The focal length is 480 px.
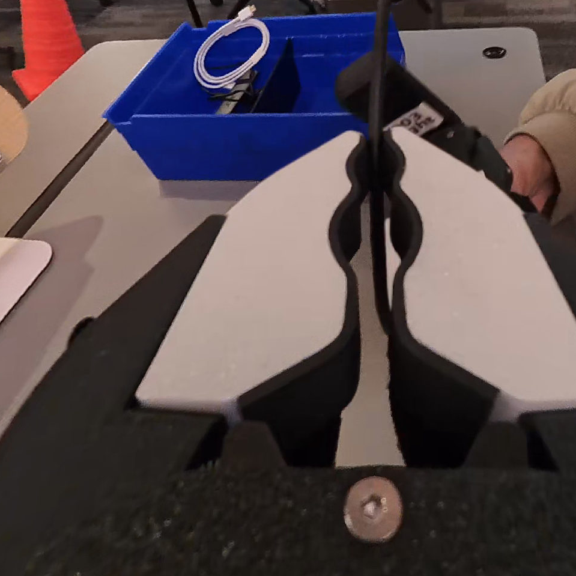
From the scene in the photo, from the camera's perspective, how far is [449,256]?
8.2cm

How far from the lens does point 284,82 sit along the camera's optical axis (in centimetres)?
57.9

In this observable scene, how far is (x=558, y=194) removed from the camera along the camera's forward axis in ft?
1.233

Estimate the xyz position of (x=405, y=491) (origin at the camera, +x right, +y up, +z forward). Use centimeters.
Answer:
(1.3, -2.0, 5.5)

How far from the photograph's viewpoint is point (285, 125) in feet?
1.495

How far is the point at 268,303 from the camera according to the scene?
81 millimetres

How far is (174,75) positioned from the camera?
1.988 feet

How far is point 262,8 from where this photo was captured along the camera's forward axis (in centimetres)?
232.4

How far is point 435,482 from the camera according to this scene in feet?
0.182

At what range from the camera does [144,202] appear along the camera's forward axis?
580 millimetres

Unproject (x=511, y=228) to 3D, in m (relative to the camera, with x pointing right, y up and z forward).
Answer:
(0.042, 0.011, 0.085)

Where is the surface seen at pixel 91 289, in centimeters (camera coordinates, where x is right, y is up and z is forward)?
(-18.1, 0.8, 52.0)
